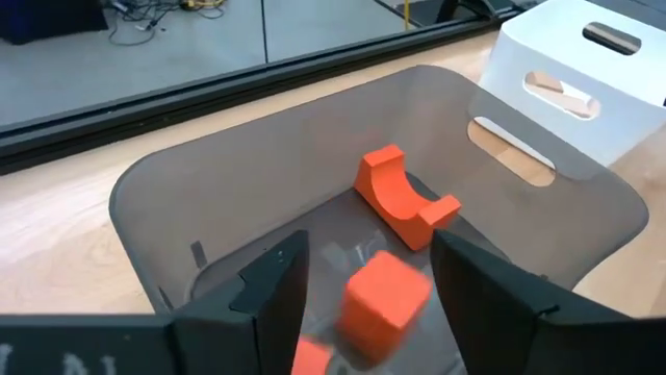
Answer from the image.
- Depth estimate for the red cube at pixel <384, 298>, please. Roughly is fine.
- The red cube at pixel <384, 298> sits about 15 cm away.
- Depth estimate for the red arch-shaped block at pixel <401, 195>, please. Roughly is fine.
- The red arch-shaped block at pixel <401, 195> sits about 22 cm away.
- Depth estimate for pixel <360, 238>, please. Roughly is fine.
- Pixel <360, 238> sits about 21 cm away.
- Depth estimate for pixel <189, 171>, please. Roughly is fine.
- Pixel <189, 171> sits about 14 cm away.
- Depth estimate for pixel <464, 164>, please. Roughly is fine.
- Pixel <464, 164> sits about 22 cm away.
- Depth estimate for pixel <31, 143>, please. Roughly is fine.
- Pixel <31, 143> sits about 20 cm away.
